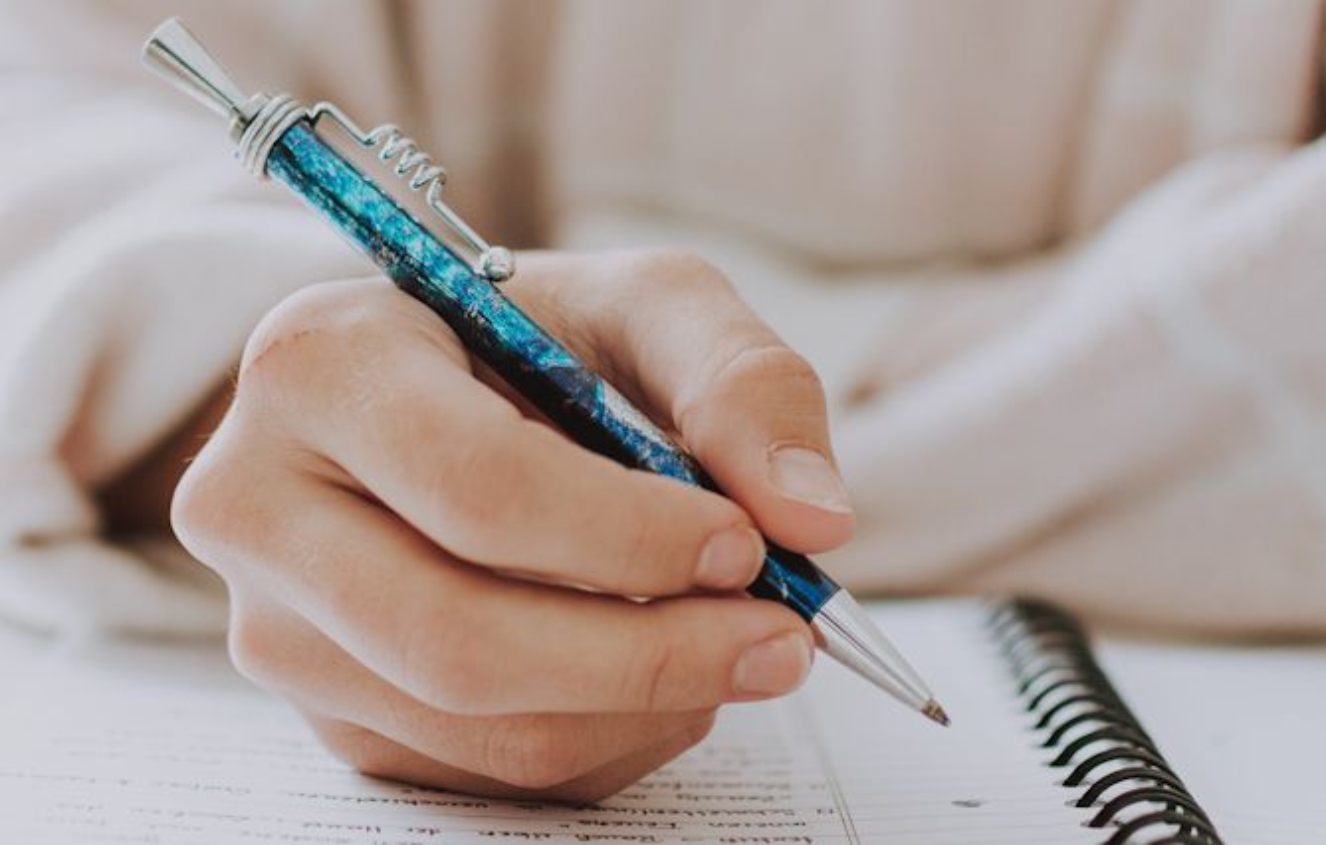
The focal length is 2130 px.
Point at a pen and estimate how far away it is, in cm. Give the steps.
Position in the image: (494, 316)
Edges: (161, 24), (946, 721)
Span in the image = √((946 − 161)² + (721 − 24)²) = 1050 px
Real span ≈ 13.2 cm
Depth = focal length × real span / span in the image = 2130 × 13.2 / 1050 = 26.8 cm
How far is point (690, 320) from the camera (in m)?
0.276
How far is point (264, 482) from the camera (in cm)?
26.2
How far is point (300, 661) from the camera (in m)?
0.271
